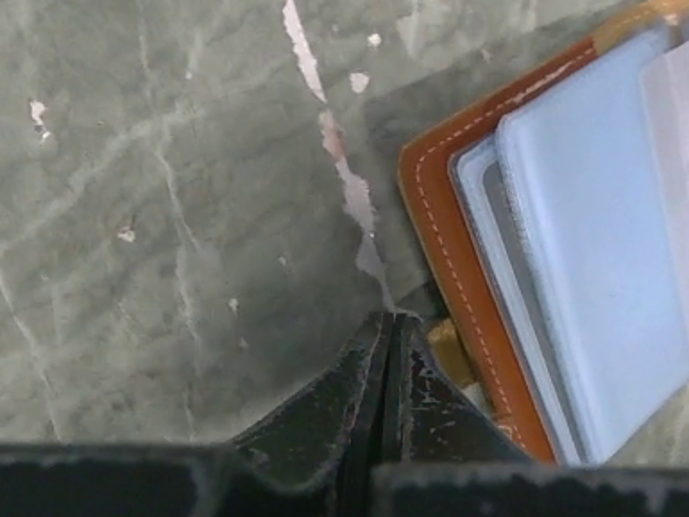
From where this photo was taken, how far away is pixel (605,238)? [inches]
About 6.2 in from the camera.

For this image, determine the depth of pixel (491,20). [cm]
It's roughly 15.0 cm from the lens.

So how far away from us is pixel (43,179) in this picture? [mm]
About 128 mm.

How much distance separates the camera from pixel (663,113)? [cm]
It's roughly 15.6 cm from the lens.

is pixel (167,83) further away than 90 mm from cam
yep

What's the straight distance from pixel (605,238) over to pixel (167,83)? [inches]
Roughly 3.9 in.

